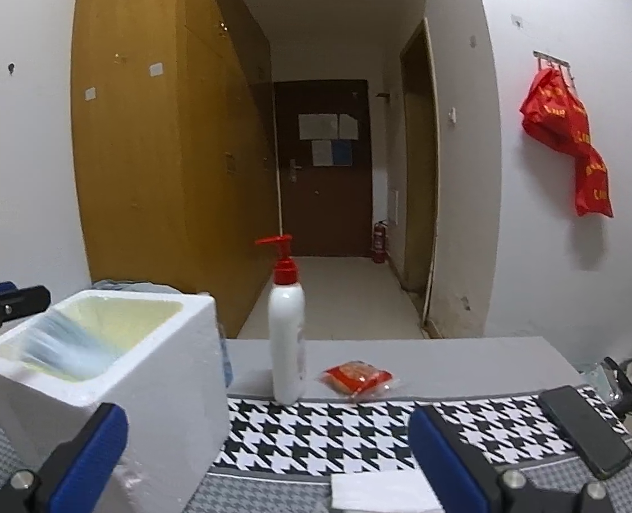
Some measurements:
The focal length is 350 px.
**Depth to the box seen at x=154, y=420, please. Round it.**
The box seen at x=154, y=420 has a depth from the camera of 20 centimetres.

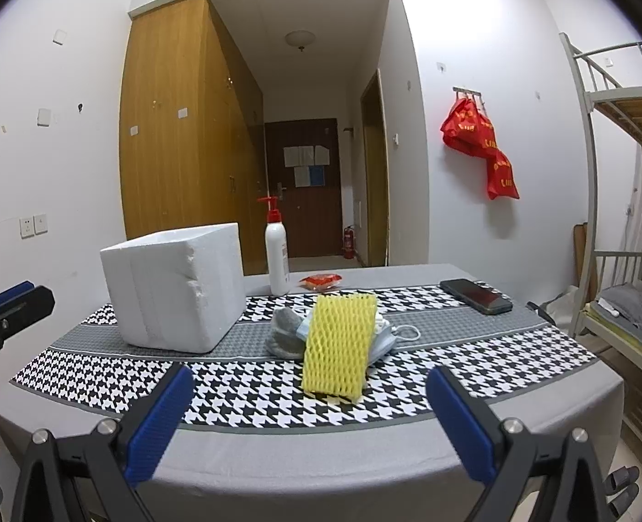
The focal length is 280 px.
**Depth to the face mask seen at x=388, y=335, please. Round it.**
The face mask seen at x=388, y=335 has a depth from the camera of 34 centimetres.

